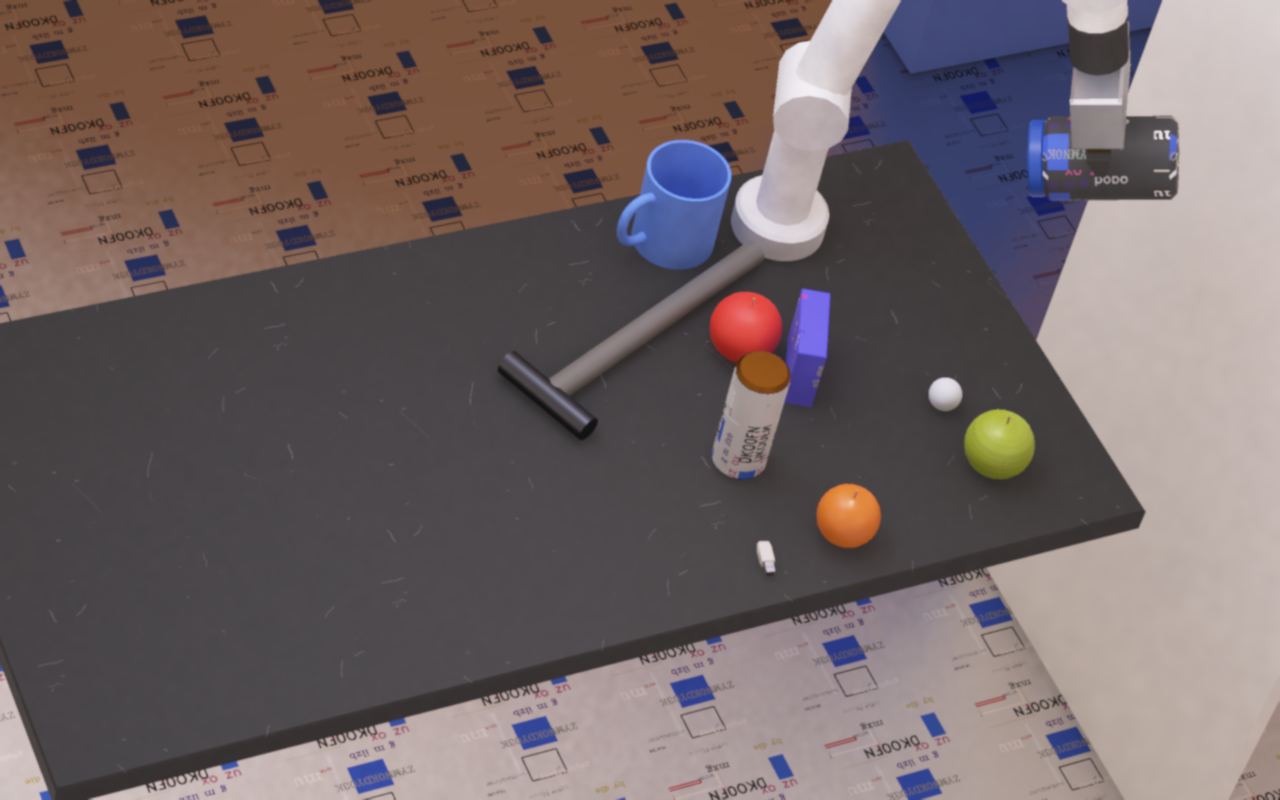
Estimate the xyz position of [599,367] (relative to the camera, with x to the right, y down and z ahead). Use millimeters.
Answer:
(-39, -32, 3286)

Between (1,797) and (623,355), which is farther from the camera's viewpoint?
(1,797)

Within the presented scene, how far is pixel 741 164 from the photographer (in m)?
4.666

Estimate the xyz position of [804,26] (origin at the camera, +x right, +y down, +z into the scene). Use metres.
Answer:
(0.237, -0.538, 4.874)

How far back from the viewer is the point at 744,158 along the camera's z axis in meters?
4.675

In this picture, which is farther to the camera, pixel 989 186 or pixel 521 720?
pixel 989 186

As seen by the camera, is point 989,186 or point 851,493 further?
point 989,186

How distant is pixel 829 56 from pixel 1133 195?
0.337m

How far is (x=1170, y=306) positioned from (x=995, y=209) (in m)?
0.978

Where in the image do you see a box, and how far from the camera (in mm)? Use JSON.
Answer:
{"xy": [807, 346], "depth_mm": 3272}

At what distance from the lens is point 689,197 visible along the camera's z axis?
3451 millimetres

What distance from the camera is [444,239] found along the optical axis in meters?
3.392

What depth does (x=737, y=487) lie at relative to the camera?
3.240 meters

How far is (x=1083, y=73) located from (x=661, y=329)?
48.1 cm

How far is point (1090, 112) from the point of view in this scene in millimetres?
3235

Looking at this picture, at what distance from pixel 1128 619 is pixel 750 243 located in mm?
818

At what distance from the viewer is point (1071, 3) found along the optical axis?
3.188 meters

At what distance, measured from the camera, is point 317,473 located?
3.168m

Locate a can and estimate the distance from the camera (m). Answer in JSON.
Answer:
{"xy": [751, 414], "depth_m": 3.171}
